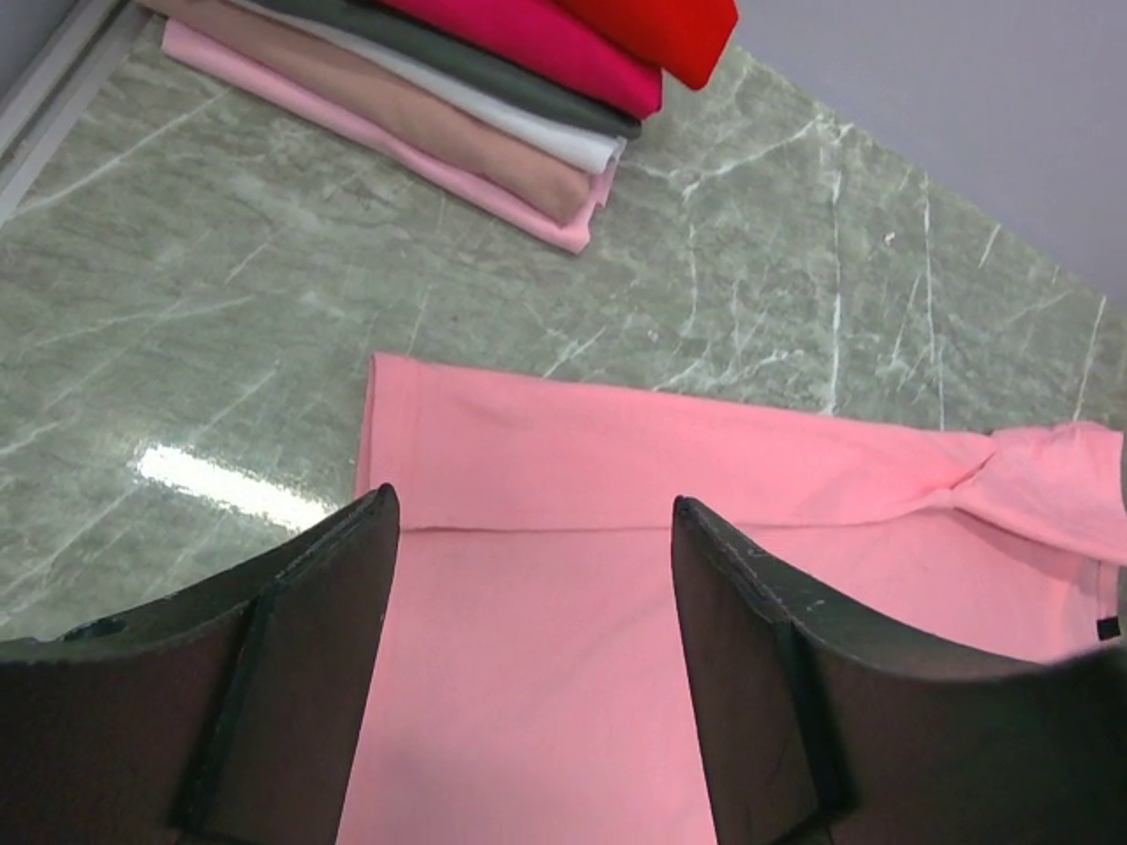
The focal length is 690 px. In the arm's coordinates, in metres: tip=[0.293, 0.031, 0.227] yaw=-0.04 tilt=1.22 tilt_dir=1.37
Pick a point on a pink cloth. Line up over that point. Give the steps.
Pink cloth: pixel (185, 44)
Where the gripper would land: (374, 580)
Gap right in the image ≈ -0.124 m
Gap up in the image ≈ 0.261 m
Image right, in the arm's axes = (cos(yaw), sin(yaw)) = (cos(-0.04), sin(-0.04)) = (0.999, -0.040)
Image up, in the arm's axes = (-sin(yaw), cos(yaw)) = (0.040, 0.999)
Move = gap right × image right + gap up × image up = -0.124 × (0.999, -0.040) + 0.261 × (0.040, 0.999) = (-0.113, 0.266) m
Target = tip + move = (0.293, 0.031) + (-0.113, 0.266) = (0.180, 0.297) m
Length of the move = √((-0.113)² + 0.266²) = 0.289 m
Lined up before moving (within 0.02 m)? 0.289 ≥ 0.02, so no
